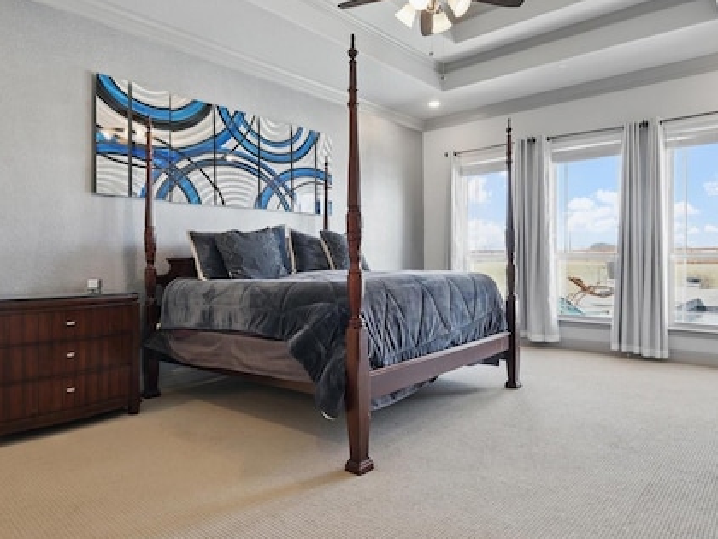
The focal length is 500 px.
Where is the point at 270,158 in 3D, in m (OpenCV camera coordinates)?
(-0.81, -1.03, 4.63)

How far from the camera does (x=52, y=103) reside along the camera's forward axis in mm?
3322

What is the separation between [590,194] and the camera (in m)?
5.10

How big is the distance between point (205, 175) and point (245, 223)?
1.82 feet

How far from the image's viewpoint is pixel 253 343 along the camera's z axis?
9.77 feet

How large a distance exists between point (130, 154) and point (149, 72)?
0.67 metres

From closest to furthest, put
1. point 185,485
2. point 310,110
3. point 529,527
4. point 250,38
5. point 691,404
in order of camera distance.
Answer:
point 529,527, point 185,485, point 691,404, point 250,38, point 310,110

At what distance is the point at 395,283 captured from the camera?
2987 mm

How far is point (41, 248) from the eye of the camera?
331 centimetres

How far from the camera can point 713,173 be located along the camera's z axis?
4.32 meters

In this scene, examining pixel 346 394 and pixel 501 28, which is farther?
pixel 501 28

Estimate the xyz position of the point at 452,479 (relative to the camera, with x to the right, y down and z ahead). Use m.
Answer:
(0.42, 0.93, 2.24)

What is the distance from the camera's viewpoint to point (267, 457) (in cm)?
256

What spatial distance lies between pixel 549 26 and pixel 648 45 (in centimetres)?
83

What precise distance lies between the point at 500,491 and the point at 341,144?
406cm

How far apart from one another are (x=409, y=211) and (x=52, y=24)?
4103mm

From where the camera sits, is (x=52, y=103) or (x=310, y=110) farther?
(x=310, y=110)

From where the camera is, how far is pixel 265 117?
4606 mm

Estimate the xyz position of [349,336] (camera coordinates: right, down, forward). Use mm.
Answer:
(-41, 320, 2446)

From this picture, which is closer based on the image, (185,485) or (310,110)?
(185,485)

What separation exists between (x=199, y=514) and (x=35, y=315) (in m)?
1.59

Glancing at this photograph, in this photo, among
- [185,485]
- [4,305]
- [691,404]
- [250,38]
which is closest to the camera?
[185,485]

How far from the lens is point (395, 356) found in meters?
2.78
